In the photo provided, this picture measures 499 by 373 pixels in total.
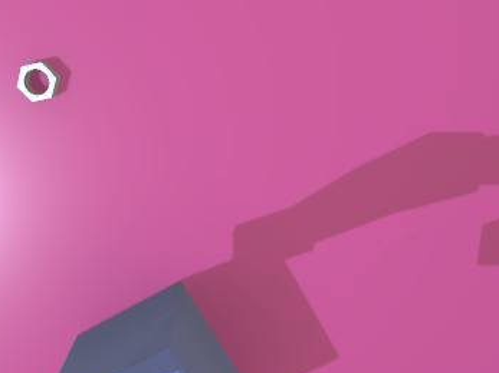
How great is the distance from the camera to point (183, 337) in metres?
0.157

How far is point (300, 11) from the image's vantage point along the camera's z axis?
0.171 m

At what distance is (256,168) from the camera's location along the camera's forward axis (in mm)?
180

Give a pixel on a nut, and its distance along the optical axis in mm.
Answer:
(26, 85), 168 mm

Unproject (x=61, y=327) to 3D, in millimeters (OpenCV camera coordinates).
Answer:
(-59, 44, 188)

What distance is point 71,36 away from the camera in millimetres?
169

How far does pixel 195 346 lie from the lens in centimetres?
16.4

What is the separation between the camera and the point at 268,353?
19.3cm

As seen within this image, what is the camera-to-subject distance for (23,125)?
0.174 meters

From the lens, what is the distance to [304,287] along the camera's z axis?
189 millimetres
